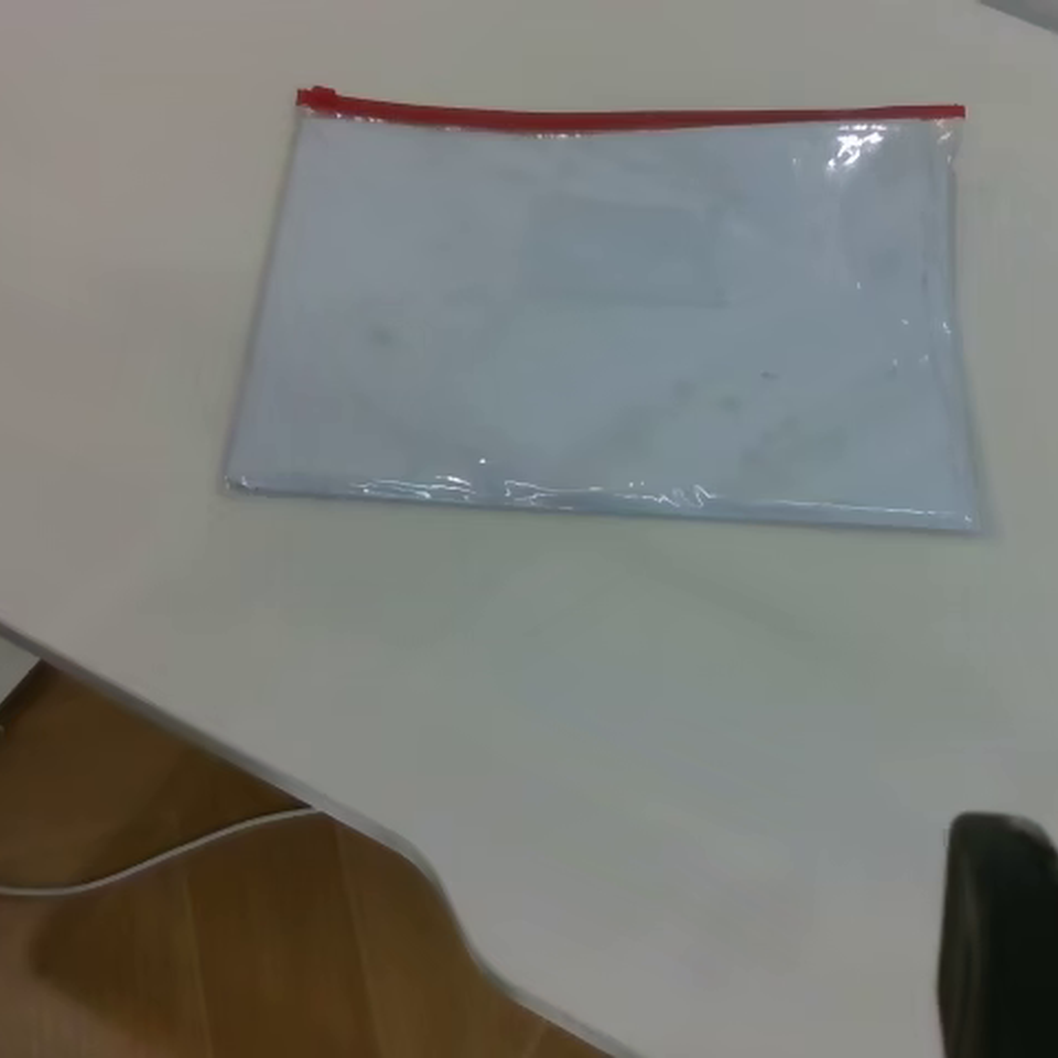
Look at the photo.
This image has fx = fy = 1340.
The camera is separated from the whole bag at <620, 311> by 61.3 centimeters.
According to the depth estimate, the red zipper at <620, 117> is 67.8 centimeters from the camera.
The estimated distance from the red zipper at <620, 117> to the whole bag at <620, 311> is 12.7 centimeters.
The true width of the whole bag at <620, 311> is 31.7 centimeters.
